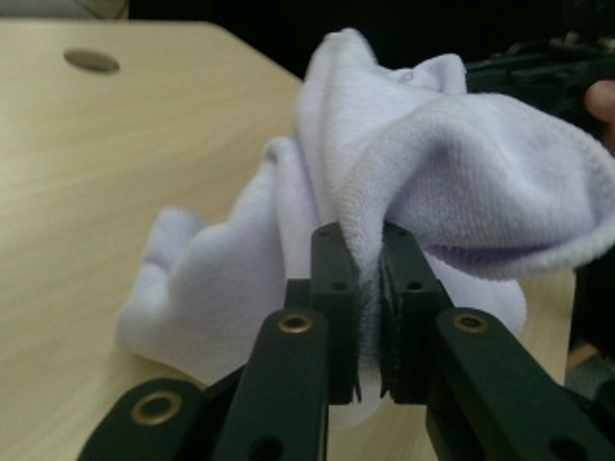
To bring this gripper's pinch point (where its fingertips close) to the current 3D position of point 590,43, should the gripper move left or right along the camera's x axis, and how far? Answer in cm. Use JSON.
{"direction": "right", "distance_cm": 15.8}

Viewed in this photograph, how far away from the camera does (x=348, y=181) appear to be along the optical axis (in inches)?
4.25

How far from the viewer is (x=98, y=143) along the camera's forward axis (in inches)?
12.91

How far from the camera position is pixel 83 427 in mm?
185

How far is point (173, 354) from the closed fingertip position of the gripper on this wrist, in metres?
0.119

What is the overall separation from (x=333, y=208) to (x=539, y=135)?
0.060 meters

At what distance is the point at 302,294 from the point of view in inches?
3.30

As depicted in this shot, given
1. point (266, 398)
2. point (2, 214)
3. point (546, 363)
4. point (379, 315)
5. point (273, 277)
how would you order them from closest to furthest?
point (266, 398) < point (379, 315) < point (273, 277) < point (2, 214) < point (546, 363)

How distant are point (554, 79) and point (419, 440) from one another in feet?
0.737

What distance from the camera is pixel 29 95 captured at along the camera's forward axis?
33.9cm

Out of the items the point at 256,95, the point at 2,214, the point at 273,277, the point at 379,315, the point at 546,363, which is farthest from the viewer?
the point at 256,95

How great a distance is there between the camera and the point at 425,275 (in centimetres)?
8.2

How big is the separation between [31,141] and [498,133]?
0.317 m

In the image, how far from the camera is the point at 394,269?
8.5 cm

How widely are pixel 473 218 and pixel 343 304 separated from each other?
49mm

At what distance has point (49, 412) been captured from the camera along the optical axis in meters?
0.185

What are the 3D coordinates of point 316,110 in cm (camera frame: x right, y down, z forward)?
(0.4, -4.9, 17.1)

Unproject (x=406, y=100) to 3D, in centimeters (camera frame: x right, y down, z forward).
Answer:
(3.8, -5.0, 16.0)

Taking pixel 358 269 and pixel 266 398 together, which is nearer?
pixel 266 398

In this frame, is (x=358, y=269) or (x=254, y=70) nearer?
(x=358, y=269)

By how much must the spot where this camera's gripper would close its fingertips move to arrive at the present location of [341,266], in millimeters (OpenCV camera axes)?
(-6, 1, -25)

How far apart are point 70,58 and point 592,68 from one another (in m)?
0.433

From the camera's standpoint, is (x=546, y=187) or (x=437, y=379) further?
(x=546, y=187)

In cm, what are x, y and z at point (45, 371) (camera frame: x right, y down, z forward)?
(-12.3, 6.6, 19.6)

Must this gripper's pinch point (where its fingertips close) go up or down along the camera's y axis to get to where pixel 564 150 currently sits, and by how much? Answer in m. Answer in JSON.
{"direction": "up", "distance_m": 0.027}

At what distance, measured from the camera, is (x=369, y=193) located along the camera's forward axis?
0.102 meters

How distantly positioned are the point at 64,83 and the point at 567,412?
0.431 m
